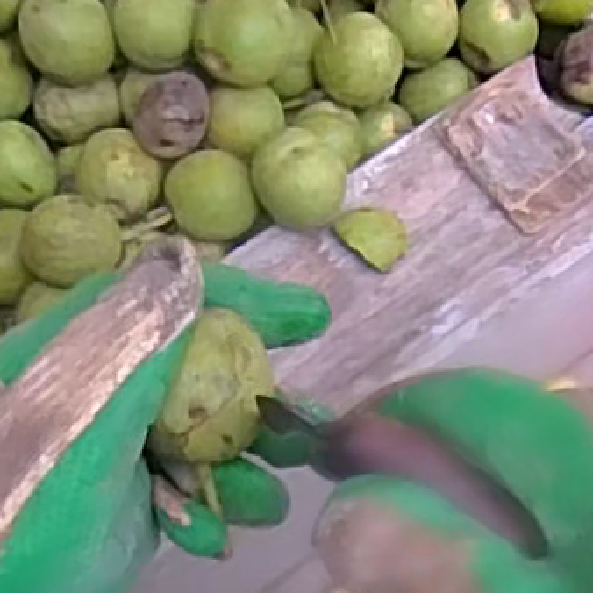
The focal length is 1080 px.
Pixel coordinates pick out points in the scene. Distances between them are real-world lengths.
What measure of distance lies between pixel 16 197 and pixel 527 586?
1.290 feet

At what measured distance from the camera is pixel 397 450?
26.8cm

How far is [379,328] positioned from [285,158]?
3.73 inches

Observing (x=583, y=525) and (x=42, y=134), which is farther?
(x=42, y=134)

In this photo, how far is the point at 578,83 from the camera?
0.577 m

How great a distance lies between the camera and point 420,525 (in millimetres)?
249

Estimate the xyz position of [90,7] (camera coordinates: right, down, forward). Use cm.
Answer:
(-10.1, -14.1, 56.0)

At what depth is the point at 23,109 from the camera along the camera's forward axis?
1.922 feet

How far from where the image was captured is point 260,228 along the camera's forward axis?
56.3cm

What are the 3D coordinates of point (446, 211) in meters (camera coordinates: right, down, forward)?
(0.078, -0.044, 0.561)

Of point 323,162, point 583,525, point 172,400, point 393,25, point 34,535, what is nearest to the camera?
point 583,525

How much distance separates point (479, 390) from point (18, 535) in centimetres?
11.8

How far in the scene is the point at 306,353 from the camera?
1.765ft

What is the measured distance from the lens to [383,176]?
573 millimetres

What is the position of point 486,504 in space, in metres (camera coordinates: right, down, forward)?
(0.047, 0.051, 0.261)

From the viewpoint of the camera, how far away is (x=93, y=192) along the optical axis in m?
0.557

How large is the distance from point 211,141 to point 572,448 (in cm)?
35.8

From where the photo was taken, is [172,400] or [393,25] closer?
[172,400]

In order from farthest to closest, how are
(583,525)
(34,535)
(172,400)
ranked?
1. (172,400)
2. (34,535)
3. (583,525)

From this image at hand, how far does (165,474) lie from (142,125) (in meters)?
0.264

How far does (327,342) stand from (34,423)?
0.276 meters

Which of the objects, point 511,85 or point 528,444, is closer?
point 528,444

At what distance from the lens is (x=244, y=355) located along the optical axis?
30.4 cm
